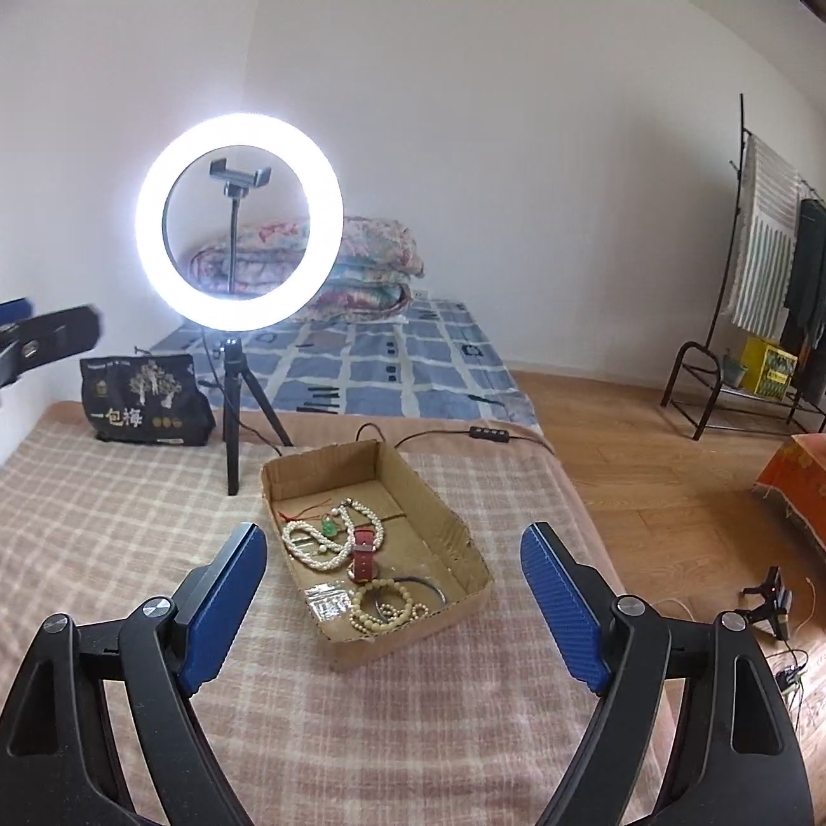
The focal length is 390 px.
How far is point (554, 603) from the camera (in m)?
0.090
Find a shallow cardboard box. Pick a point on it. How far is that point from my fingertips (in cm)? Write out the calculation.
Where the fingertips would meet: at (397, 530), depth ≈ 12.9 cm
Shallow cardboard box: at (427, 543), depth ≈ 43.5 cm
Forward = object depth − fingertip depth = 43.5 − 12.9 = 30.6 cm
Right of the fingertips ≈ 3.8 cm
Down from the fingertips ≈ 10.3 cm
Total distance = √(forward² + right² + down²) = √(30.6² + 3.8² + 10.3²) = 32.5 cm
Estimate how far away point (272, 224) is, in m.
1.075
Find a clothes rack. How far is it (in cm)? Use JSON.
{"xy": [699, 374], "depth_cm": 143.1}
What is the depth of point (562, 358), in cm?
176.9
